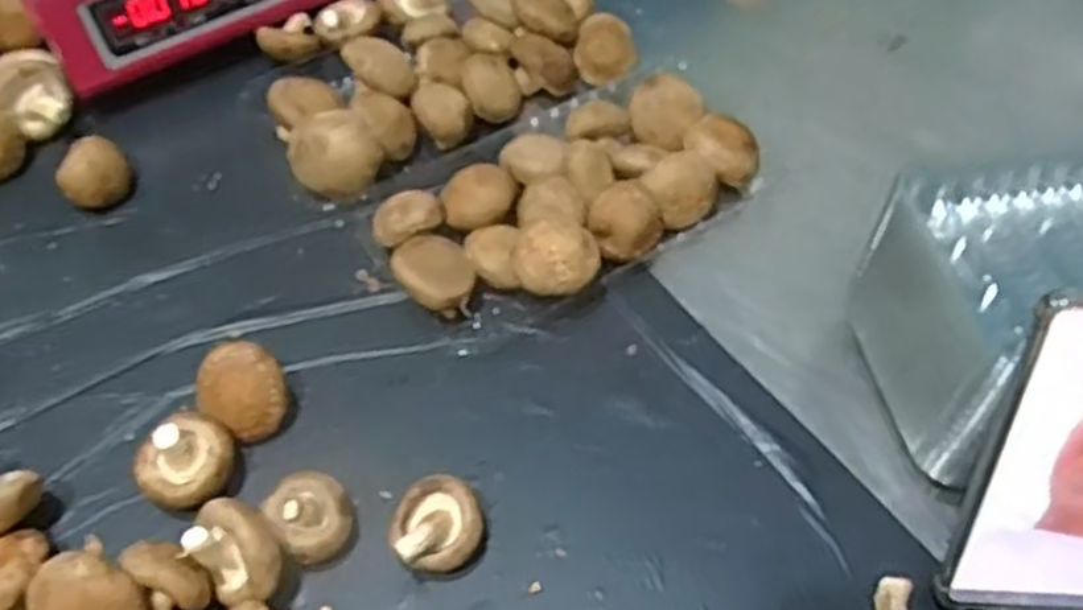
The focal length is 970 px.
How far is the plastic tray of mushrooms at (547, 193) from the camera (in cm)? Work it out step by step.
Edges: (402, 286), (743, 123)
Real span ≈ 21.6 cm
Span in the image = √((743 - 402)² + (286 - 123)²) = 378 px
Distance = focal length · real span / span in the image = 970 · 21.6 / 378 = 55.4 cm
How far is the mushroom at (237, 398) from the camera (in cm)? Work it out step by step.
Edges: (243, 340), (243, 443)
Real span ≈ 5.1 cm
Span in the image = 443 - 340 = 103 px
Distance = focal length · real span / span in the image = 970 · 5.1 / 103 = 48.0 cm
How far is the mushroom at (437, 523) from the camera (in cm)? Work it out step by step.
Edges: (437, 473), (437, 573)
Real span ≈ 4.6 cm
Span in the image = 573 - 473 = 100 px
Distance = focal length · real span / span in the image = 970 · 4.6 / 100 = 44.6 cm
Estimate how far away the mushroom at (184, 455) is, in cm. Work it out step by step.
Edges: (133, 460), (235, 460)
Real span ≈ 4.8 cm
Span in the image = 235 - 133 = 102 px
Distance = focal length · real span / span in the image = 970 · 4.8 / 102 = 45.6 cm
